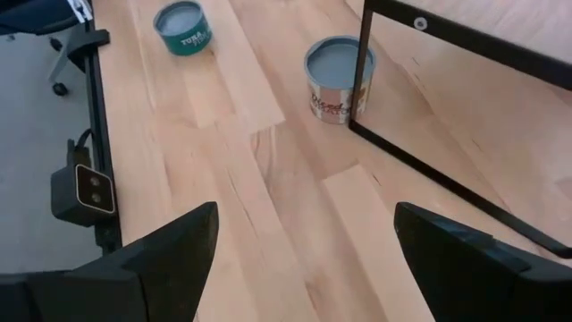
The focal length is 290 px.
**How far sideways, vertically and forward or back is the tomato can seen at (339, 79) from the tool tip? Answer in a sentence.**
To land the fingertips on the tomato can seen at (339, 79), translate the gripper 0.04 meters right, 0.03 meters up and 0.17 meters forward.

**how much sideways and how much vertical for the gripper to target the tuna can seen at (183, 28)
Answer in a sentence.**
To point right at the tuna can seen at (183, 28), I need to shift 0.13 meters left and 0.09 meters up.

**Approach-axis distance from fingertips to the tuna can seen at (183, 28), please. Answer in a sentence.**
Ignoring sideways offset, the tuna can seen at (183, 28) is ahead of the fingertips along the tool axis by 0.29 meters.

